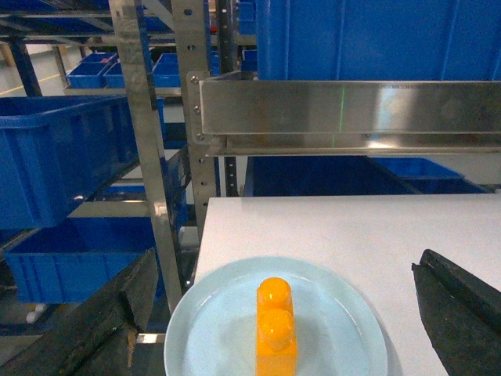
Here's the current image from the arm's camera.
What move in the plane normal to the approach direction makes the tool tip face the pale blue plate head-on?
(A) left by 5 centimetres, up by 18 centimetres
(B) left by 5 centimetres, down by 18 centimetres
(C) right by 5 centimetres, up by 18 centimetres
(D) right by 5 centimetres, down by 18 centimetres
B
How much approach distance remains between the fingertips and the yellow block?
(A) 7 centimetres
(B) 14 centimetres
A
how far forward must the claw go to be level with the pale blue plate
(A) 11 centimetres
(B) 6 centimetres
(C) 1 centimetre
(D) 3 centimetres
A
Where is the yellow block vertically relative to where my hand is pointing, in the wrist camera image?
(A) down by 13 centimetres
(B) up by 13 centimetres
A
